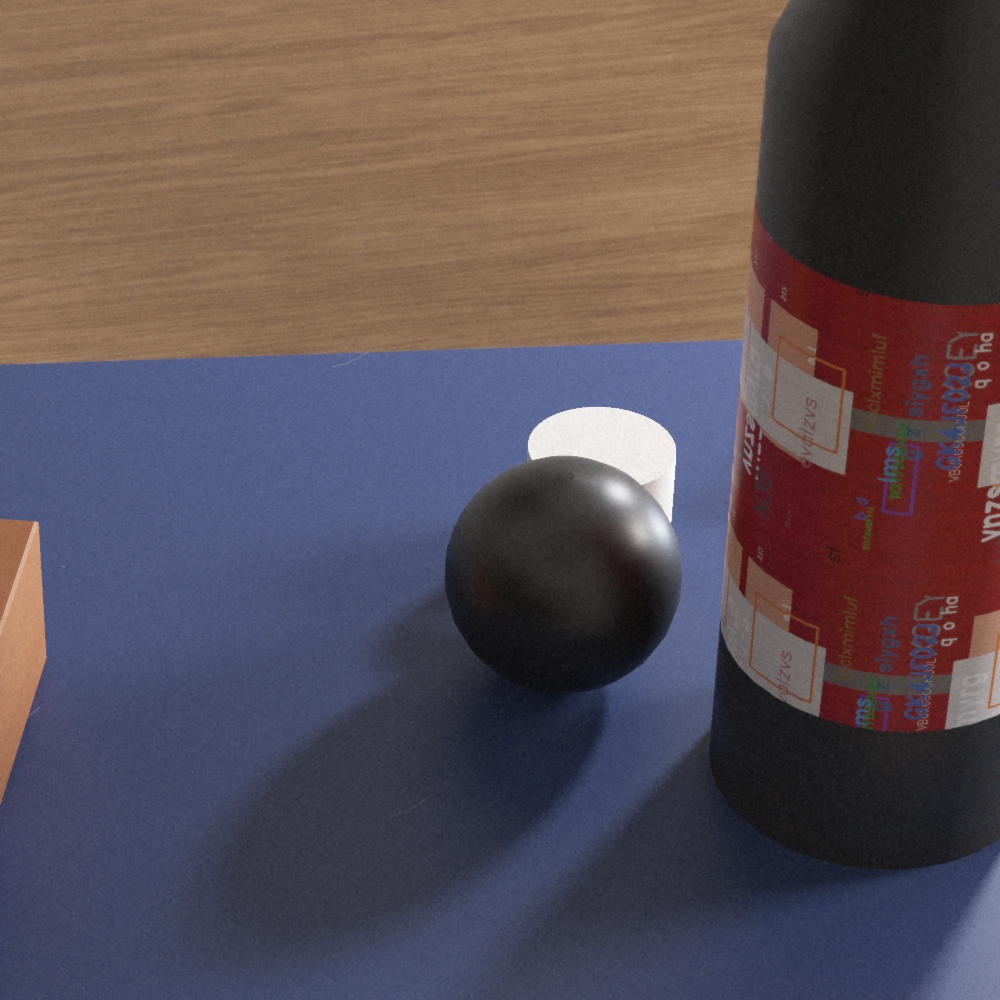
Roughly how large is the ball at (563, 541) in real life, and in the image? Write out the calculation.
Physical span ≈ 5.6 cm
Opposite edges: (563, 455), (563, 692)
Span in pixels = 692 − 455 = 237 px
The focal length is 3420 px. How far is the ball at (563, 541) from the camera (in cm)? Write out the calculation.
Distance from the camera = focal length × physical span / span in pixels = 3420 × 5.6 / 237 = 80.8 cm
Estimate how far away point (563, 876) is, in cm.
76.9
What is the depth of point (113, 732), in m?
0.807
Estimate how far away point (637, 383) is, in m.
0.938
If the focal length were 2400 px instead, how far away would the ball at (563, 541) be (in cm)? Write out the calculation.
Distance from the camera = focal length × physical span / span in pixels = 2400 × 5.6 / 237 = 56.7 cm
